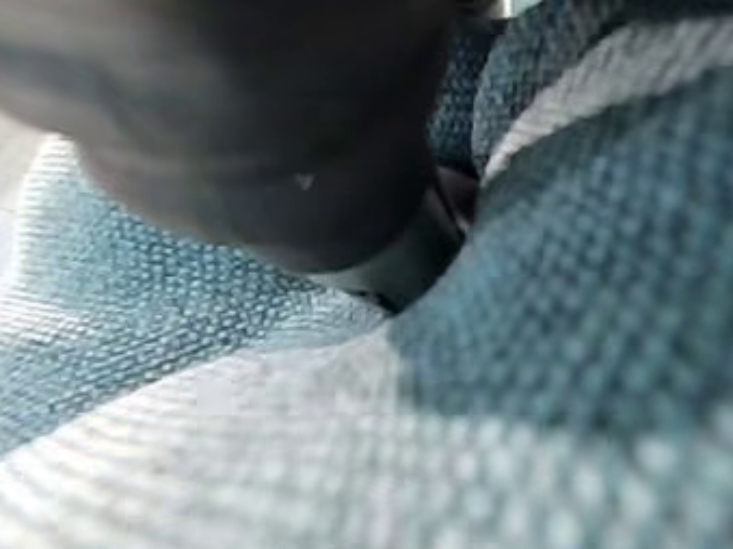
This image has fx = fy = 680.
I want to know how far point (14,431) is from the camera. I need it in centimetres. 9.7 cm
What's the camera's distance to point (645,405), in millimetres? 53 mm
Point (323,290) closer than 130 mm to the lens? yep
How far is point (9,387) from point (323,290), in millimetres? 47 mm
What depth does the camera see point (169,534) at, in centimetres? 6.4 cm
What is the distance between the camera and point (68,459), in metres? 0.076 m
